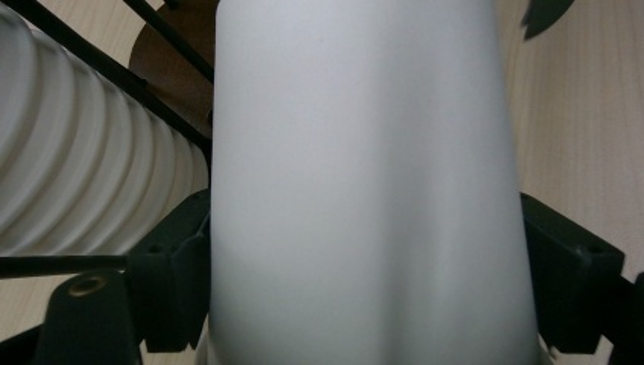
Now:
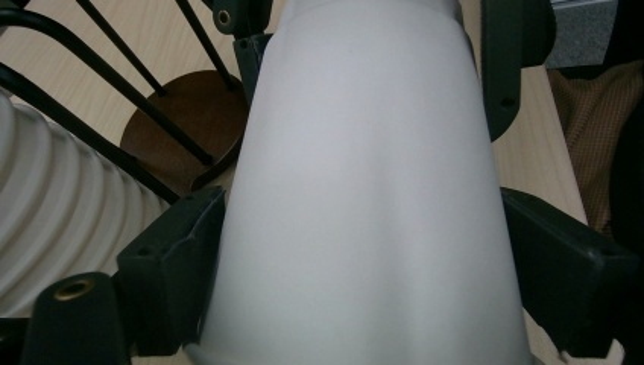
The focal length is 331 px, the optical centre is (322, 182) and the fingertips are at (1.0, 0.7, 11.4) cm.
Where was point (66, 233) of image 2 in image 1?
[66, 165]
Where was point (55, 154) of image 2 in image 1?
[43, 69]
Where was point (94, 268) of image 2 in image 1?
[103, 206]
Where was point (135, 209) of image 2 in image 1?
[145, 140]
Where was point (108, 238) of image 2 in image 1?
[116, 172]
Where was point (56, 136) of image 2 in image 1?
[43, 47]
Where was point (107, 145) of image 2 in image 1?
[110, 64]
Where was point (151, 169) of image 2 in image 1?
[162, 95]
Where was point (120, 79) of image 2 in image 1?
out of view
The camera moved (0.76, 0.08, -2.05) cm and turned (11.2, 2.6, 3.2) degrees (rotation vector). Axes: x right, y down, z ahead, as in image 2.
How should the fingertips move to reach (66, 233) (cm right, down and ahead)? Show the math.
In image 1: (66, 165)
Lens distortion: small
Corrected for the turn = (66, 165) rotated by (-11.2, -2.6, -3.2) degrees = (39, 246)
Shift in x = 39 - 66 = -27 px
Pixels from centre = 39 - 322 = -283 px
Depth = (focal length * move right - pixels from centre * move ahead) / shift = (331 * 0.76 - (-283) * (-2.05)) / (-27) = (251.56 - 580.15) / (-27) = -328.59 / (-27) = 12.2 cm
Right of the camera = (x - centre x) * depth / focal length = (66 - 322) * 12.2 / 331 = -9.4 cm
Down from the camera = (y - centre y) * depth / focal length = (233 - 182) * 12.2 / 331 = 1.9 cm
From the fingertips = (right, down, depth) - fingertips = (-9.4, 1.9, 12.2) - (1.0, 0.7, 11.4) = (-10.4, 1.2, 0.8) cm
Would closing now pinch that exact spot? no
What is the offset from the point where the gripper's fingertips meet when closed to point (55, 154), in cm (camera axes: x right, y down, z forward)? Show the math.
In image 1: (43, 69)
Lens distortion: small
Corrected for the turn = (43, 69) rotated by (-11.2, -2.6, -3.2) degrees = (25, 150)
Shift in x = 25 - 55 = -30 px
Pixels from centre = 25 - 322 = -297 px
Depth = (focal length * move right - pixels from centre * move ahead) / shift = (331 * 0.76 - (-297) * (-2.05)) / (-30) = (251.56 - 608.85) / (-30) = -357.29 / (-30) = 11.9 cm
Right of the camera = (x - centre x) * depth / focal length = (55 - 322) * 11.9 / 331 = -9.6 cm
Down from the camera = (y - centre y) * depth / focal length = (154 - 182) * 11.9 / 331 = -1.0 cm
From the fingertips = (right, down, depth) - fingertips = (-9.6, -1.0, 11.9) - (1.0, 0.7, 11.4) = (-10.6, -1.7, 0.5) cm
Would closing now pinch that exact spot? no
